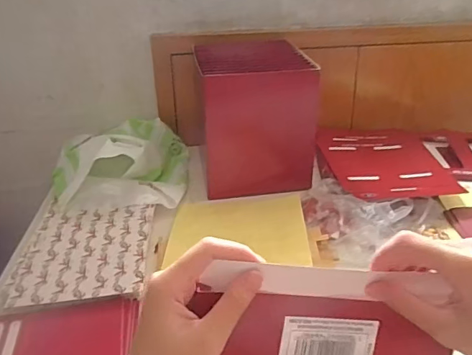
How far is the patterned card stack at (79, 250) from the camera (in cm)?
63.9
